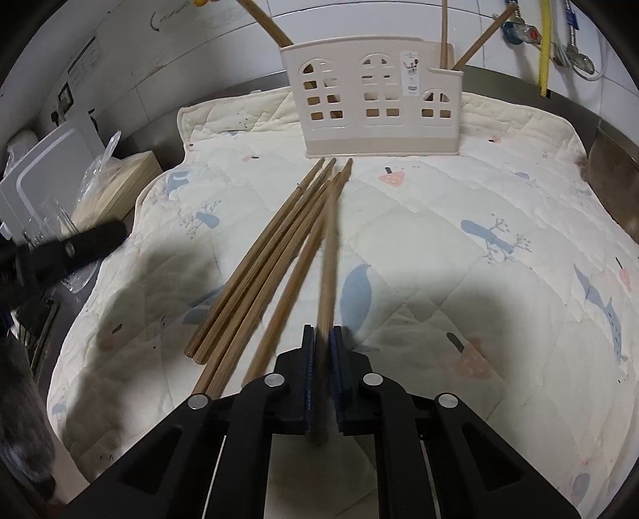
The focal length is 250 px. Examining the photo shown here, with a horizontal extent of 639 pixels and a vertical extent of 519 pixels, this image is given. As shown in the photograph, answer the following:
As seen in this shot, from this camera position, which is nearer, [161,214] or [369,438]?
[369,438]

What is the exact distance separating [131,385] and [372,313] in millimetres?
172

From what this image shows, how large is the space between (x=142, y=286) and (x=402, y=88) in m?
0.318

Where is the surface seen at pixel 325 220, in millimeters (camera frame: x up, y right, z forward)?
(39, 5, 189)

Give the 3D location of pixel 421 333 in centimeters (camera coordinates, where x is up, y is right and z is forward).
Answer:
(-3.2, 5.4, 11.8)

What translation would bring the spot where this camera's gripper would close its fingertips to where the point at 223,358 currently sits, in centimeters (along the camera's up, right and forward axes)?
(-1.4, -5.7, 0.0)

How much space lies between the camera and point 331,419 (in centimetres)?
9.9

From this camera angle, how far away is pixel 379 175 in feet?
0.728

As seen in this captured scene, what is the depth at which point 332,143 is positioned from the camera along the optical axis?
25.6cm

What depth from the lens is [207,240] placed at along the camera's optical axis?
206 millimetres

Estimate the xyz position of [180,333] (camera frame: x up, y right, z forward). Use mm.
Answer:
(-42, -94, 145)

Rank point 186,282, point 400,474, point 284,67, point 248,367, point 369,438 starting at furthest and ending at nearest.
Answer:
point 284,67 > point 186,282 > point 248,367 > point 369,438 > point 400,474

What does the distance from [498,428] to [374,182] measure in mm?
214

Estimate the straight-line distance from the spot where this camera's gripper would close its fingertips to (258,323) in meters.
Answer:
0.040

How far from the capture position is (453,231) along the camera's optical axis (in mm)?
160

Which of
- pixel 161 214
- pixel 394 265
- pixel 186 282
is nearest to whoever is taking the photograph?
pixel 394 265

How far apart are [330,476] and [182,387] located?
9.8cm

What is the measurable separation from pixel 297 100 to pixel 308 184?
0.344ft

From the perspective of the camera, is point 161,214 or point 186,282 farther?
point 161,214

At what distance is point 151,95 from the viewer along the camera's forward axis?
32.0cm

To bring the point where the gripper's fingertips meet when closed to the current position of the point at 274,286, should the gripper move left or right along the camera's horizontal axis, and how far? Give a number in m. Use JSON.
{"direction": "left", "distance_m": 0.029}

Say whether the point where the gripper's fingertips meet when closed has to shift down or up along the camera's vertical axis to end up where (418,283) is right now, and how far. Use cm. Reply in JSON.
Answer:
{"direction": "up", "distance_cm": 2.9}

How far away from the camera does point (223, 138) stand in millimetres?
352

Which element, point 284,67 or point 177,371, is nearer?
point 177,371

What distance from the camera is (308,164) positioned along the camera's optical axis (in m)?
0.264

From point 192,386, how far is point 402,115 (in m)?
0.299

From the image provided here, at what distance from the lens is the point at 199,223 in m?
0.228
